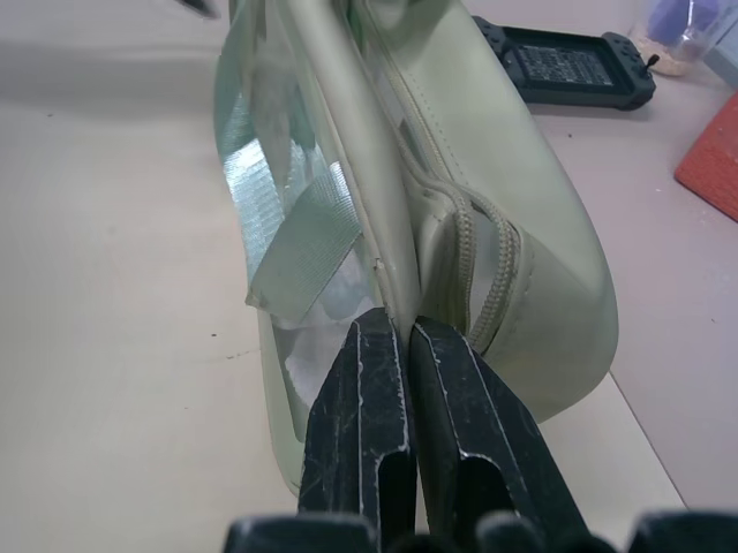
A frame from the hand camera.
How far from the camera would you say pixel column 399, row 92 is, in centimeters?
approx. 14.2 centimeters
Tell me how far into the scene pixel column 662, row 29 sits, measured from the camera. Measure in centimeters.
approx. 50.4 centimeters
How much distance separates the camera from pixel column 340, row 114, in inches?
approx. 4.3 inches
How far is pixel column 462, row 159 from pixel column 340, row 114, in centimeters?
approx. 4.0 centimeters
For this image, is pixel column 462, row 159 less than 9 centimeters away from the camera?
no
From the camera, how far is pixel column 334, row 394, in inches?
approx. 2.7 inches
